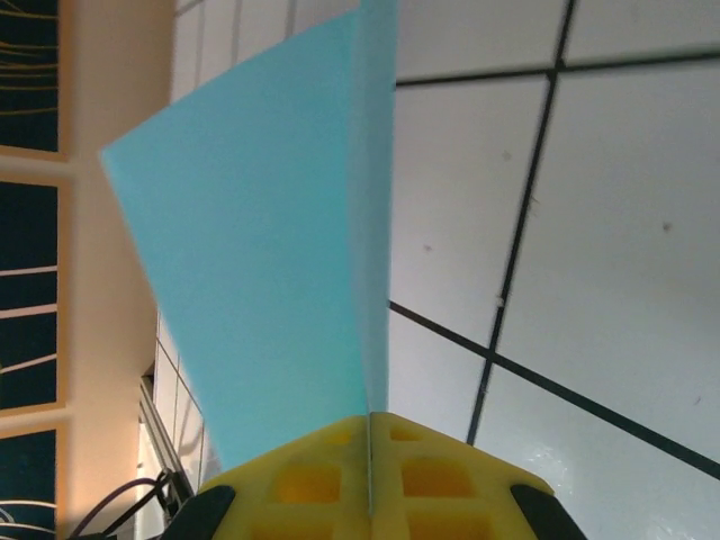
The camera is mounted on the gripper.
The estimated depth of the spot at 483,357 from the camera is 168 millimeters.
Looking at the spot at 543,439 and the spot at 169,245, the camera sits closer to the spot at 169,245.
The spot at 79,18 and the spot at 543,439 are 657 millimeters apart.
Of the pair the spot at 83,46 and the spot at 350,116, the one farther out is the spot at 83,46.
